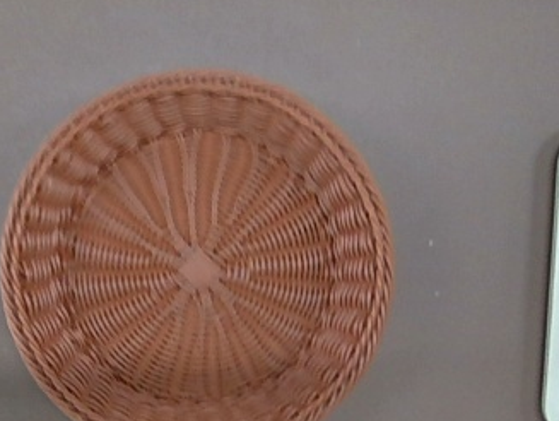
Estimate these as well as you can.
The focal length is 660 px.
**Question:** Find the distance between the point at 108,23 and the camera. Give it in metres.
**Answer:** 0.538 metres

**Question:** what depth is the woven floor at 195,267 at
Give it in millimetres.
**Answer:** 534 millimetres

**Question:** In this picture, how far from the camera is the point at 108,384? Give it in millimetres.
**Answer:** 510 millimetres

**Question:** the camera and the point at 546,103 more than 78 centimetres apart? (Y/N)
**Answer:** N

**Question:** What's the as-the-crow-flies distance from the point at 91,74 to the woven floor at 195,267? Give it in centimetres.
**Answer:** 17.6 centimetres

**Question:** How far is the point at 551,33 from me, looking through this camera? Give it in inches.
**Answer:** 23.3 inches

